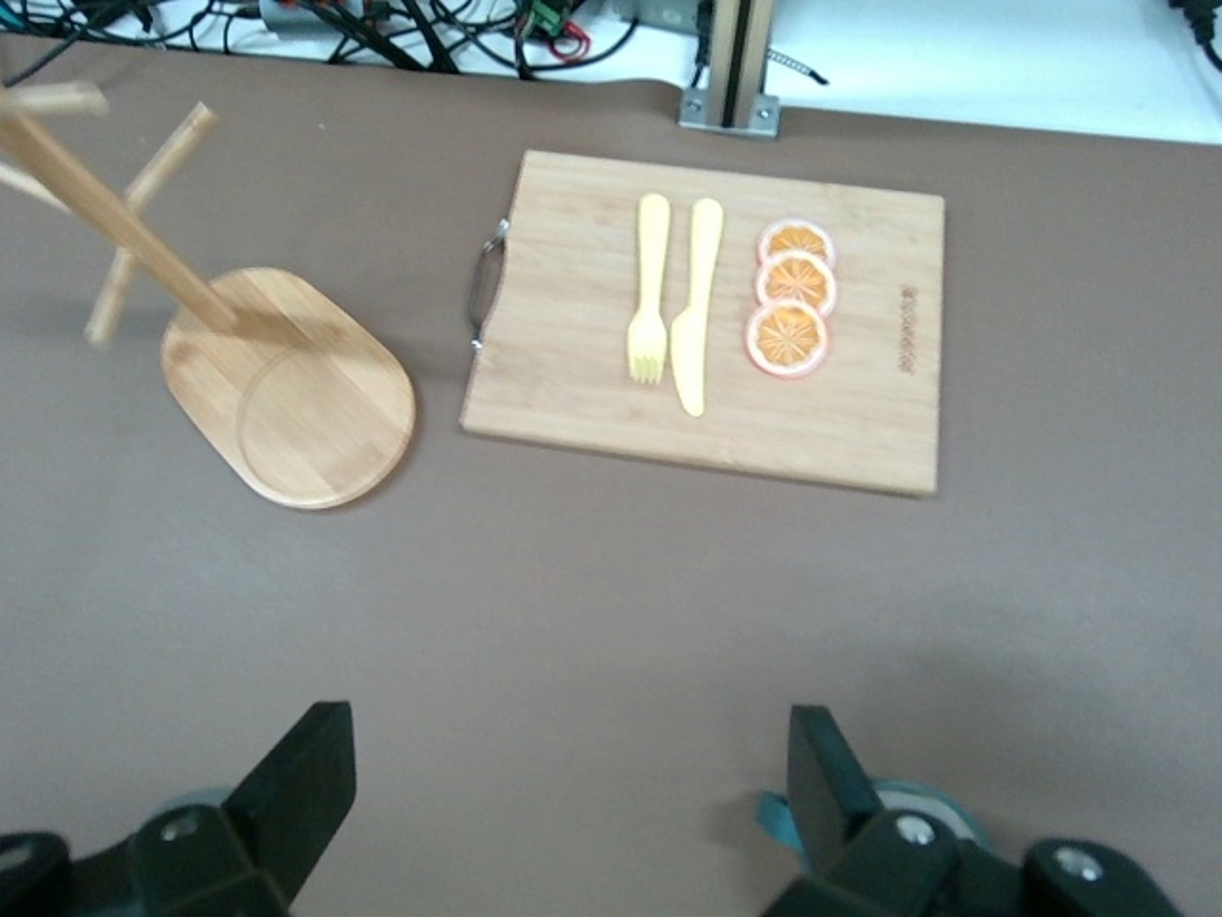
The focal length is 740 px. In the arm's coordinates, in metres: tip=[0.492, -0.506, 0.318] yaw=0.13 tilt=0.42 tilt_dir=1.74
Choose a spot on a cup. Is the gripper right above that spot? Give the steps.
Cup: pixel (774, 820)
Where the gripper would land: (614, 729)
Gap right in the image ~ 0.096 m
Gap up in the image ~ -0.054 m
Image right, in the arm's axes = (cos(yaw), sin(yaw)) = (cos(0.13), sin(0.13)) = (0.992, 0.130)
Image up, in the arm's axes = (-sin(yaw), cos(yaw)) = (-0.130, 0.992)
Move = gap right * image right + gap up * image up = 0.096 * (0.992, 0.130) + (-0.054) * (-0.130, 0.992) = (0.102, -0.041) m
Goal = tip + move = (0.492, -0.506) + (0.102, -0.041) = (0.594, -0.547) m
Length of the move = sqrt(0.102**2 + (-0.041)**2) = 0.110 m
Lined up (within 0.02 m)? 0.110 >= 0.02, so no
